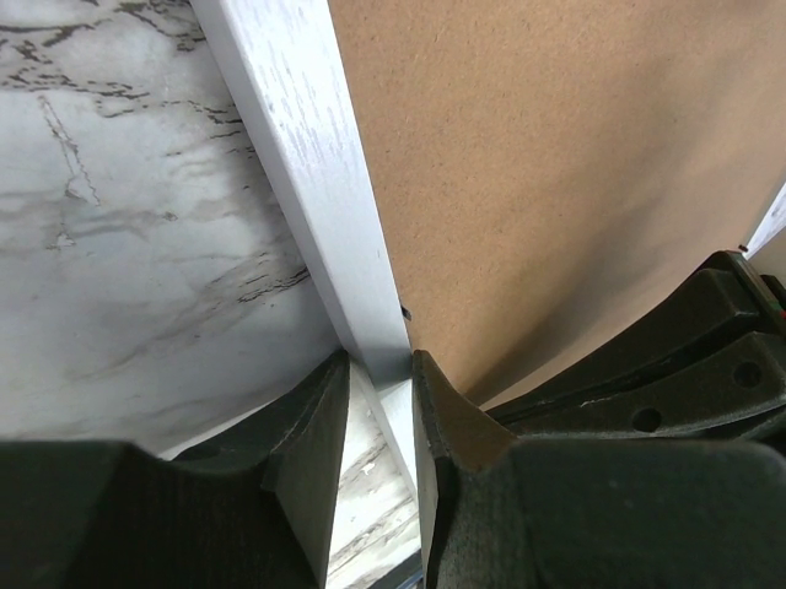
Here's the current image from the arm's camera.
Depth to the board @ (553, 161), please. Measure in cm. Reply in plain English.
It's roughly 14.6 cm from the lens.
Should the jaws be shifted right to match up with the board @ (553, 161)?
yep
